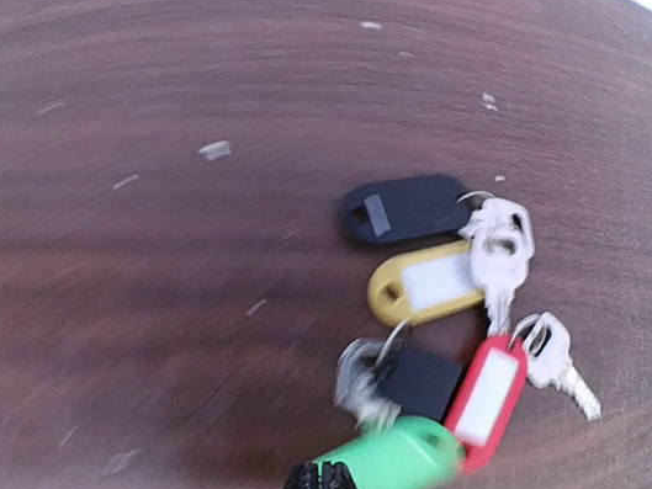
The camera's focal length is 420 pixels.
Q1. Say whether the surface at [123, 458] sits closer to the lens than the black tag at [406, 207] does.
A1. Yes.

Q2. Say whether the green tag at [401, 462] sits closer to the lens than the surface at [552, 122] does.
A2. Yes.

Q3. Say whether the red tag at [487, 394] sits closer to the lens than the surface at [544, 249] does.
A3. Yes.

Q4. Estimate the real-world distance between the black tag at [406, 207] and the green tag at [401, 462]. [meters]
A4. Approx. 0.085 m.

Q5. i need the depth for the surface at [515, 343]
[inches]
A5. Approx. 5.6 in.

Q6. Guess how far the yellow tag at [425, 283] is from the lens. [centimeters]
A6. Approx. 14.2 cm.

